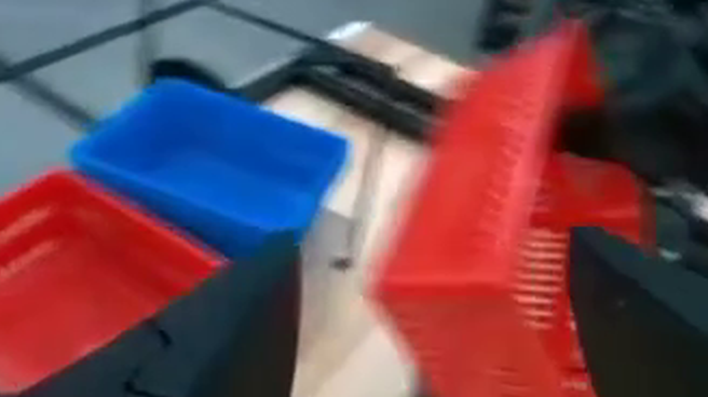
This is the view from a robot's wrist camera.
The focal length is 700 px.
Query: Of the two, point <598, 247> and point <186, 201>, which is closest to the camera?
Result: Looking at point <598, 247> and point <186, 201>, the camera sits closer to point <598, 247>.
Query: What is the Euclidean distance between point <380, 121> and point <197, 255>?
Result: Measured point to point, point <380, 121> and point <197, 255> are 37.1 centimetres apart.
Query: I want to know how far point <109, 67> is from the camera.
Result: Relative to the camera, point <109, 67> sits at a depth of 221.7 centimetres.
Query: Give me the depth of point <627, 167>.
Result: The range from the camera to point <627, 167> is 31.5 centimetres.
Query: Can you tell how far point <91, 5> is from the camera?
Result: Measured from the camera, point <91, 5> is 252.1 centimetres away.
